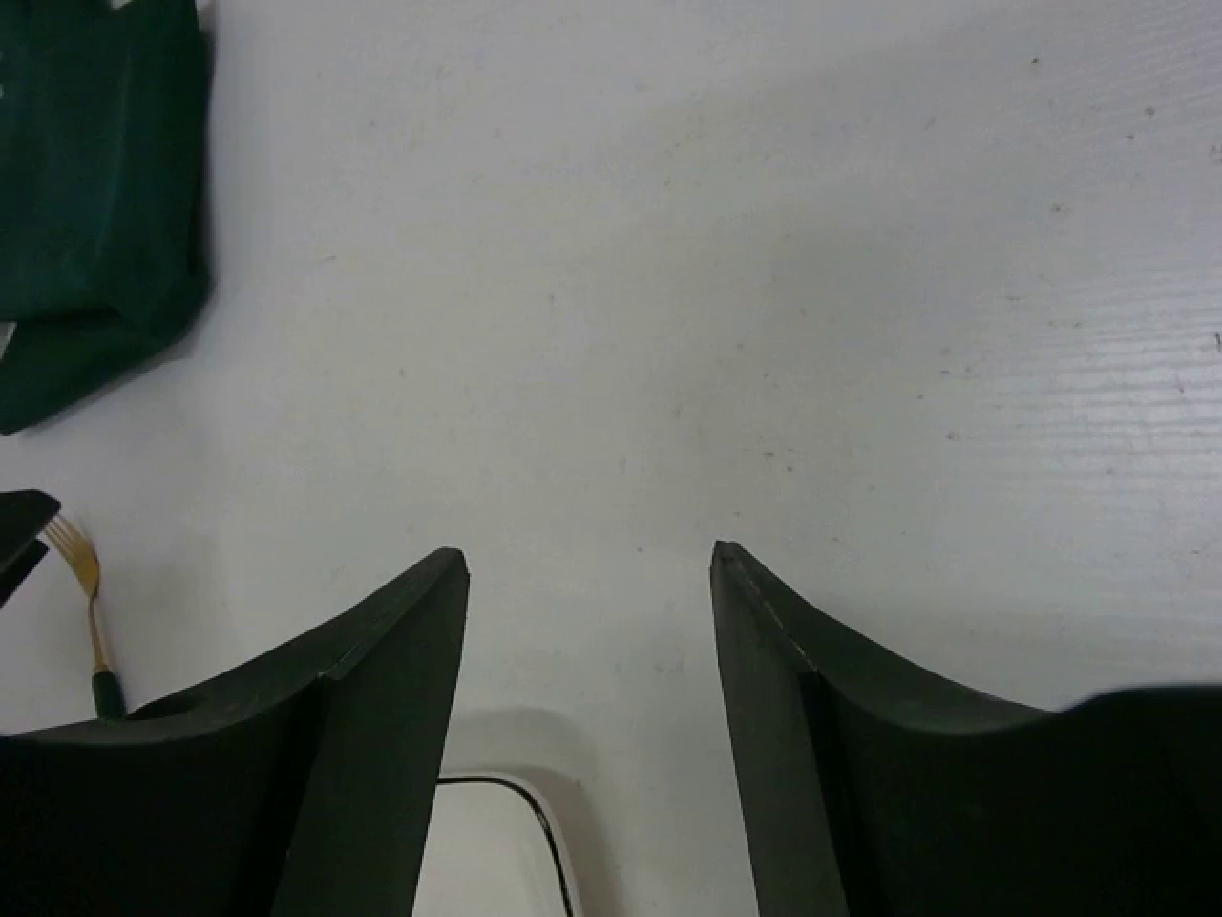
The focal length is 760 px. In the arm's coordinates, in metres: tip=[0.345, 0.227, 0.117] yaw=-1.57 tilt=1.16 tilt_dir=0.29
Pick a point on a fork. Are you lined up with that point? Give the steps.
Fork: pixel (107, 702)
Spot straight below the gripper: (768, 576)
Offset right in the image ≈ -0.396 m
Offset up in the image ≈ -0.057 m
Image right, in the arm's axes = (cos(yaw), sin(yaw)) = (cos(-1.57), sin(-1.57)) = (0.001, -1.000)
Image up, in the arm's axes = (-sin(yaw), cos(yaw)) = (1.000, 0.001)
Move = offset right × image right + offset up × image up = -0.396 × (0.001, -1.000) + (-0.057) × (1.000, 0.001) = (-0.057, 0.396) m
Goal = tip + move = (0.345, 0.227) + (-0.057, 0.396) = (0.288, 0.623) m
Length of the move = √((-0.057)² + 0.396²) = 0.400 m
Lined up (within 0.02 m)? 0.400 ≥ 0.02, so no
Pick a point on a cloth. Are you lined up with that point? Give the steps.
Cloth: pixel (104, 104)
Spot straight below the gripper: (768, 576)
Offset right in the image ≈ -0.344 m
Offset up in the image ≈ 0.266 m
Image right, in the arm's axes = (cos(yaw), sin(yaw)) = (cos(-1.57), sin(-1.57)) = (0.001, -1.000)
Image up, in the arm's axes = (-sin(yaw), cos(yaw)) = (1.000, 0.001)
Move = offset right × image right + offset up × image up = -0.344 × (0.001, -1.000) + 0.266 × (1.000, 0.001) = (0.266, 0.344) m
Goal = tip + move = (0.345, 0.227) + (0.266, 0.344) = (0.611, 0.571) m
Length of the move = √(0.266² + 0.344²) = 0.435 m
Lined up (within 0.02 m)? 0.435 ≥ 0.02, so no
